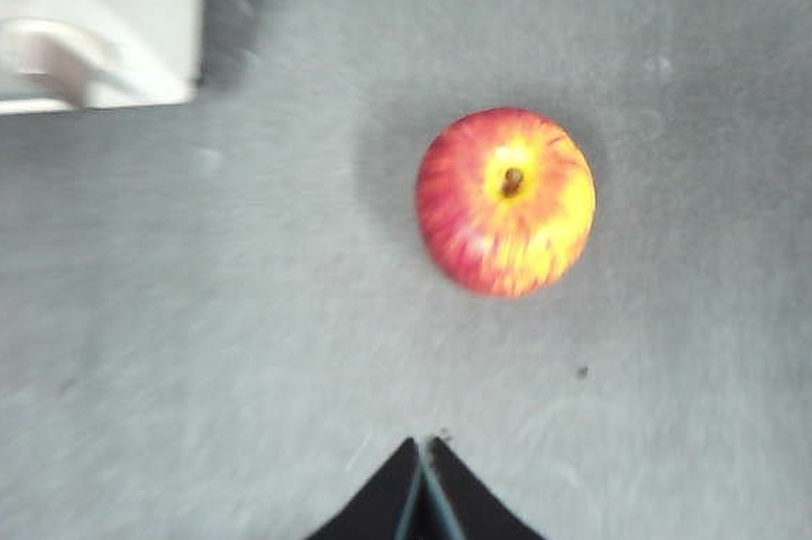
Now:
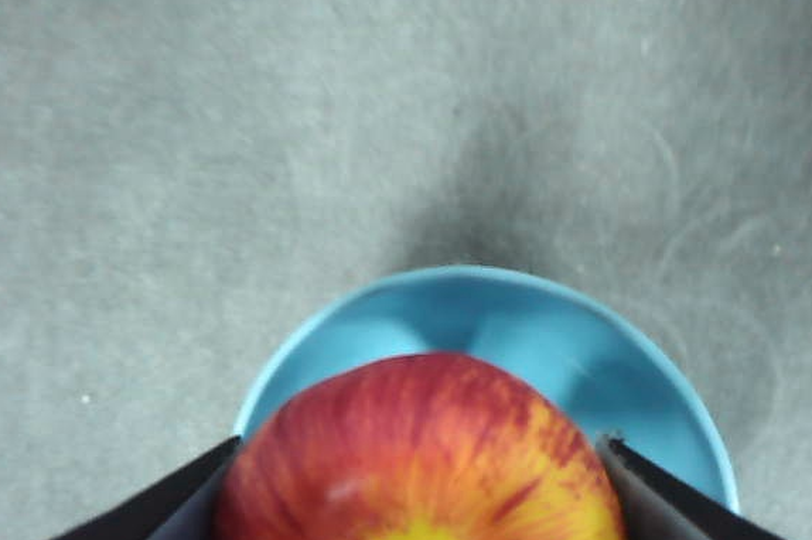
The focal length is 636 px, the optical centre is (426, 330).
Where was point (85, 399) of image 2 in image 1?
out of view
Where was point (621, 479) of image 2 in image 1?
on the gripper
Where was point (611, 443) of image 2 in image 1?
on the gripper
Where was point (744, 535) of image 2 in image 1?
on the gripper
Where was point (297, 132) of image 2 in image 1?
[129, 524]
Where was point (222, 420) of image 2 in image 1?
out of view
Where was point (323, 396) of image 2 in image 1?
moved
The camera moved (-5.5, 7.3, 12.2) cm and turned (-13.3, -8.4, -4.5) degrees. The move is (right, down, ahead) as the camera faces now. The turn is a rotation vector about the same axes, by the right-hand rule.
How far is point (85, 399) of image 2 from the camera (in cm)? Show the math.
Same point in image 1: out of view, so can't triangulate
Depth by eye ≈ 23.5 cm
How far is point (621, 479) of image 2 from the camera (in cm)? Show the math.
Same point in image 1: it moves with the camera, so can't triangulate
Depth by eye ≈ 11.5 cm
